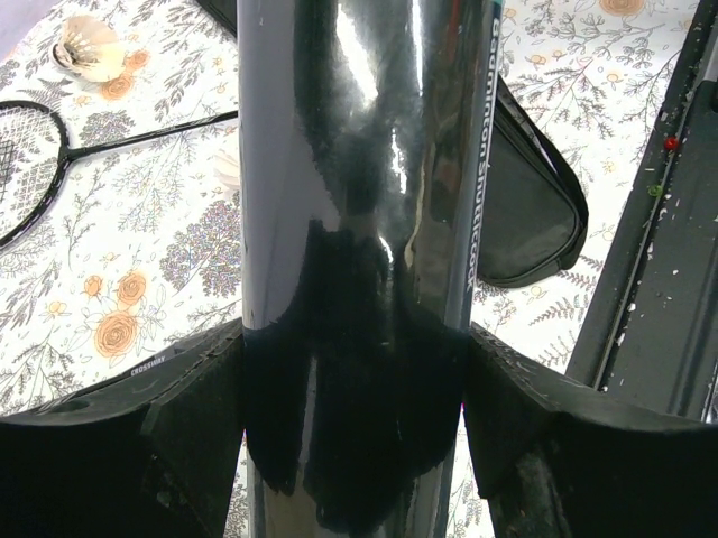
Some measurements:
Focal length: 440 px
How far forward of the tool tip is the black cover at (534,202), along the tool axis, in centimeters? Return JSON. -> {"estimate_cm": 17.6}
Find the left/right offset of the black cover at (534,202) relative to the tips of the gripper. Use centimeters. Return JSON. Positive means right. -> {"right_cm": 13.4}
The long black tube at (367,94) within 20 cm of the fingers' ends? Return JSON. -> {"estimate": true}
